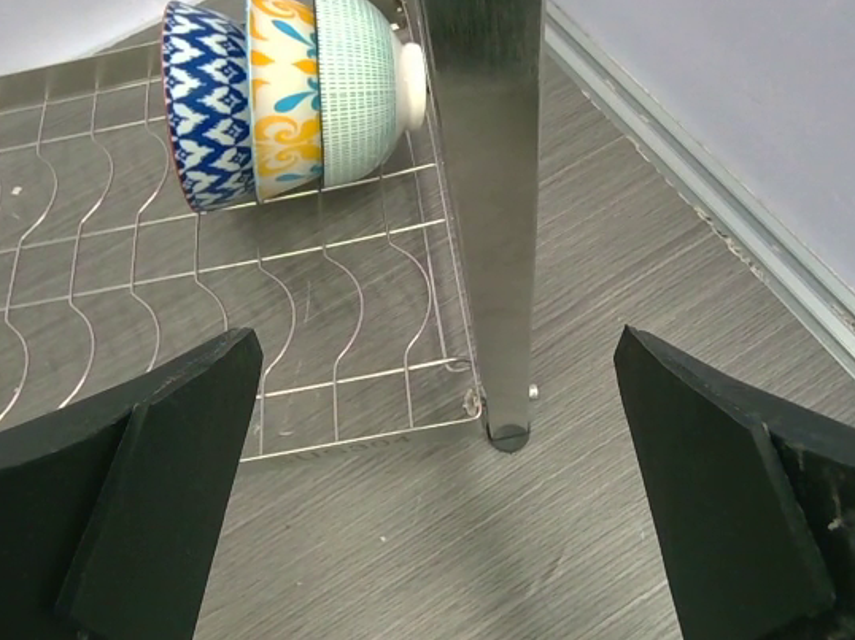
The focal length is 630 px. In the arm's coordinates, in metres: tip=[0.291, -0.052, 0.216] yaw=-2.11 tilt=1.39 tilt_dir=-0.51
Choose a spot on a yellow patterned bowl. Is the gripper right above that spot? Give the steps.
Yellow patterned bowl: pixel (282, 23)
Going straight down, the gripper lands at: (495, 492)
Offset right in the picture: about -0.087 m
Offset up in the picture: about 0.198 m
Picture right, in the arm's axes = (cos(yaw), sin(yaw)) = (cos(-2.11), sin(-2.11)) = (-0.513, -0.858)
Picture up, in the arm's axes = (-sin(yaw), cos(yaw)) = (0.858, -0.513)
Move = offset right * picture right + offset up * picture up = -0.087 * (-0.513, -0.858) + 0.198 * (0.858, -0.513) = (0.215, -0.027) m
Target = tip + move = (0.291, -0.052) + (0.215, -0.027) = (0.506, -0.079) m
Length of the move = sqrt(0.215^2 + (-0.027)^2) = 0.217 m
Lined up (within 0.02 m)? 0.217 >= 0.02, so no
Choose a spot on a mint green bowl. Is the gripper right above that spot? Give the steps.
Mint green bowl: pixel (374, 91)
Going straight down, the gripper lands at: (495, 492)
Offset right in the picture: about -0.046 m
Offset up in the picture: about 0.174 m
Picture right, in the arm's axes = (cos(yaw), sin(yaw)) = (cos(-2.11), sin(-2.11)) = (-0.513, -0.858)
Picture up, in the arm's axes = (-sin(yaw), cos(yaw)) = (0.858, -0.513)
Move = offset right * picture right + offset up * picture up = -0.046 * (-0.513, -0.858) + 0.174 * (0.858, -0.513) = (0.173, -0.050) m
Target = tip + move = (0.291, -0.052) + (0.173, -0.050) = (0.464, -0.102) m
Length of the move = sqrt(0.173^2 + (-0.050)^2) = 0.180 m
Lined up (within 0.02 m)? 0.180 >= 0.02, so no
